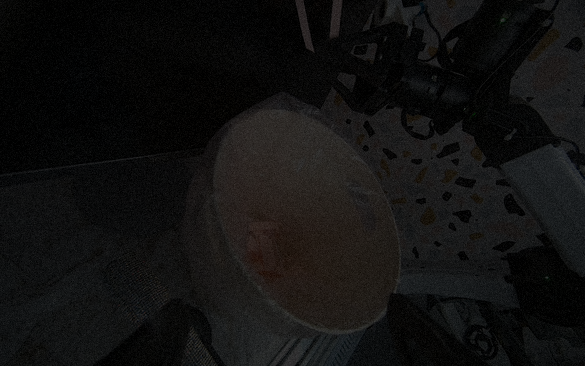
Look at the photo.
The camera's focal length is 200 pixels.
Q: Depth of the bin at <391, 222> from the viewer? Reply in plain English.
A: About 303 millimeters.
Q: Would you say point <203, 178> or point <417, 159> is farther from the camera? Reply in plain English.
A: Point <417, 159> is deeper.
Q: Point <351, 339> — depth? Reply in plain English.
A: 513 millimeters or so.
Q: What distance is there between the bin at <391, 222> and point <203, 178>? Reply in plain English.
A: Best guess: 263 millimeters.
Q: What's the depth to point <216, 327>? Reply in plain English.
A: Close to 382 millimeters.
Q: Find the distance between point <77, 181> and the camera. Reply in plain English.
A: About 367 millimeters.
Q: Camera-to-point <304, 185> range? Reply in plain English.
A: That's 344 millimeters.
